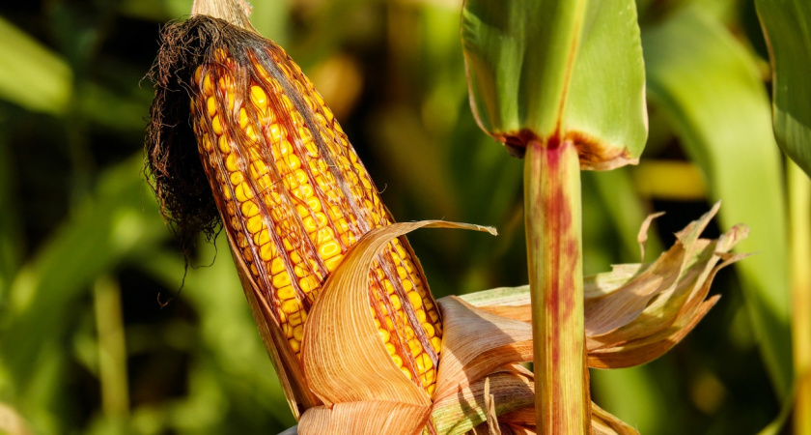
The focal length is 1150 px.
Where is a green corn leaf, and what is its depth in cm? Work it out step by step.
Location: (729, 159)
Endpoints: (685, 8), (784, 393)
Size in pixels = sqrt((784 - 685)^2 + (393 - 8)^2) = 398 px
True size ≈ 24.2 cm
Distance from the camera = focal length * true size / size in pixels = 1150 * 24.2 / 398 = 69.9 cm
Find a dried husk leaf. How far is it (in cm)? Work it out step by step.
Location: (639, 300)
Endpoints: (439, 375), (743, 256)
Size in pixels = sqrt((743 - 439)^2 + (375 - 256)^2) = 326 px
True size ≈ 13.7 cm
Distance from the camera = focal length * true size / size in pixels = 1150 * 13.7 / 326 = 48.3 cm
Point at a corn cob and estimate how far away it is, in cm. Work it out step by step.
Location: (304, 200)
Endpoints: (211, 58), (432, 394)
Size in pixels = sqrt((432 - 211)^2 + (394 - 58)^2) = 402 px
True size ≈ 15.9 cm
Distance from the camera = focal length * true size / size in pixels = 1150 * 15.9 / 402 = 45.5 cm
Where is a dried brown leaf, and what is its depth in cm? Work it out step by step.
Location: (355, 331)
Endpoints: (342, 402), (380, 228)
Size in pixels = sqrt((380 - 342)^2 + (402 - 228)^2) = 178 px
True size ≈ 6.8 cm
Distance from the camera = focal length * true size / size in pixels = 1150 * 6.8 / 178 = 43.9 cm
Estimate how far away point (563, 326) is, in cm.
40.7
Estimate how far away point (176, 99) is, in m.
0.470
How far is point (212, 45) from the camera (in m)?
0.450
